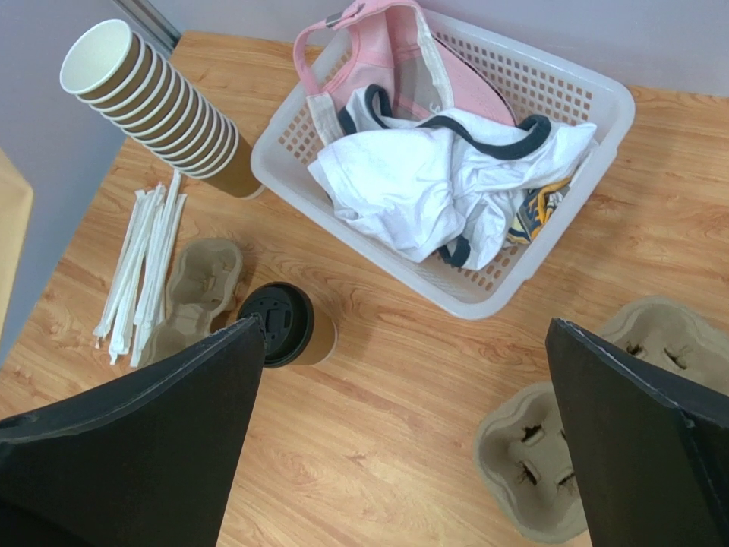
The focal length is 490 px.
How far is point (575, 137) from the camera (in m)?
0.456
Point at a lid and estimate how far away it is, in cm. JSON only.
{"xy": [279, 301], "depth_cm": 49.6}
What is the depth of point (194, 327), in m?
0.593
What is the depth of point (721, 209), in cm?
48.8
